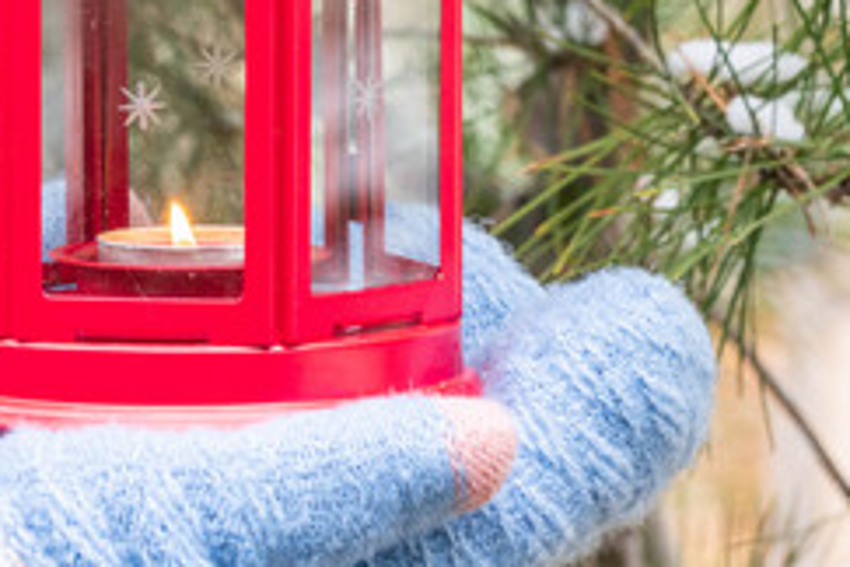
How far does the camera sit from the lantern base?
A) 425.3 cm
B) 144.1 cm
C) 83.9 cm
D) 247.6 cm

C)

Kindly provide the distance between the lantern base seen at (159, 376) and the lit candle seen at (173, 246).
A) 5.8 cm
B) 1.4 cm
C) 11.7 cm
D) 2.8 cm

A)

